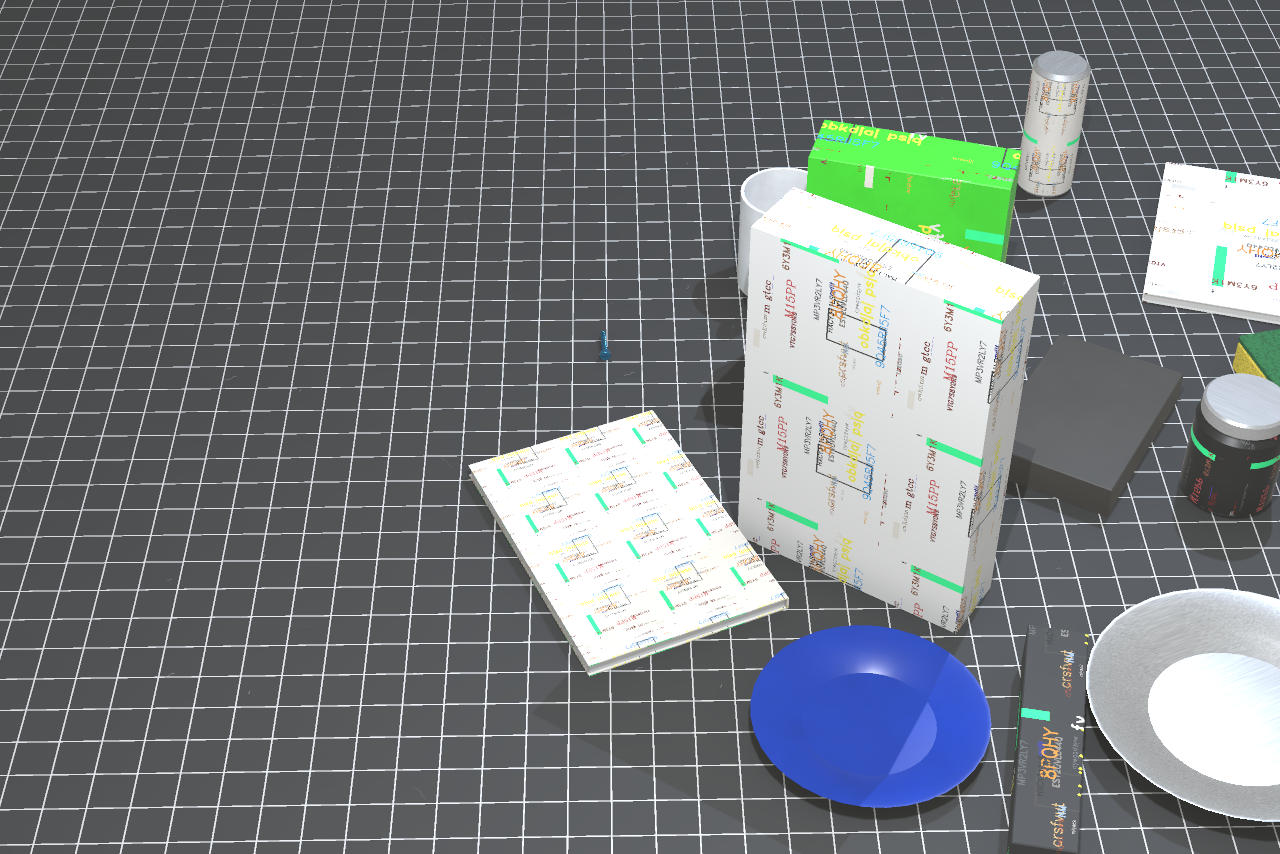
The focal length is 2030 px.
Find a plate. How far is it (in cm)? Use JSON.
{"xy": [870, 716], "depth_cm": 144.4}
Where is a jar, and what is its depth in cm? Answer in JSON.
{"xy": [1234, 446], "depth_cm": 155.5}
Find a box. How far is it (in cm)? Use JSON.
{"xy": [880, 403], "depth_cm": 142.1}
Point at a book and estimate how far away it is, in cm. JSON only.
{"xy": [625, 541], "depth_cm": 156.8}
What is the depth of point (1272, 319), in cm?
179.5
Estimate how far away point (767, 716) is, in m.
1.432
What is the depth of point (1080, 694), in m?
1.413
